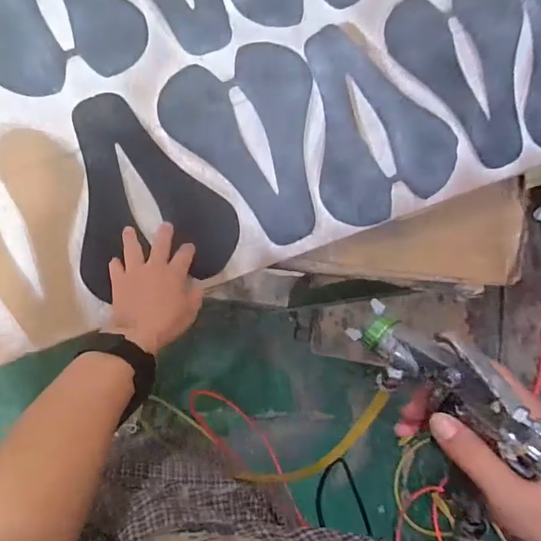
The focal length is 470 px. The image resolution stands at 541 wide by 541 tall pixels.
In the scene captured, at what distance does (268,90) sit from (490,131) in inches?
12.07

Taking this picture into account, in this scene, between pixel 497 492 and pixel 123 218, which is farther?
pixel 123 218

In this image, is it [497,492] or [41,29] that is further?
[41,29]

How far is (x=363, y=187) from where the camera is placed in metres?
0.621

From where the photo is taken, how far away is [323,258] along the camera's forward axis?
65.2 cm

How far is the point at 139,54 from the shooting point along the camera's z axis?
1.884ft

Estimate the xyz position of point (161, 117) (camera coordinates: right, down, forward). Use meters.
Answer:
(-0.133, -0.180, 0.561)

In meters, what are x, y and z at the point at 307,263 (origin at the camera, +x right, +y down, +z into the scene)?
(0.046, -0.007, 0.646)

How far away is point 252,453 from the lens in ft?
4.315

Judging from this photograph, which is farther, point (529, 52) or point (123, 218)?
point (529, 52)

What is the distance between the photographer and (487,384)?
27.7 centimetres

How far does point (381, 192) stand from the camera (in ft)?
2.070

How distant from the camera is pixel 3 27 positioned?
20.92 inches

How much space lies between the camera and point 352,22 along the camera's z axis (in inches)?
25.27

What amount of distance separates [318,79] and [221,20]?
0.464 feet

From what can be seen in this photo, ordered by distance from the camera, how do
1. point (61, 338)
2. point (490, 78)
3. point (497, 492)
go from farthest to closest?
1. point (490, 78)
2. point (61, 338)
3. point (497, 492)

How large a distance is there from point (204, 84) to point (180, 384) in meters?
0.885

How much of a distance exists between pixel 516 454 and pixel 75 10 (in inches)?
24.68

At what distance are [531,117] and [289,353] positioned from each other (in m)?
0.870

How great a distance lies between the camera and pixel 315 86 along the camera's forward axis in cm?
61.6

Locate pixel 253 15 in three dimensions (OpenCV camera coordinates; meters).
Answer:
(-0.026, -0.318, 0.620)

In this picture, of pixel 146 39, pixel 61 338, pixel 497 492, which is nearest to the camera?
pixel 497 492

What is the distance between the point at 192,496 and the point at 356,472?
102.8 centimetres
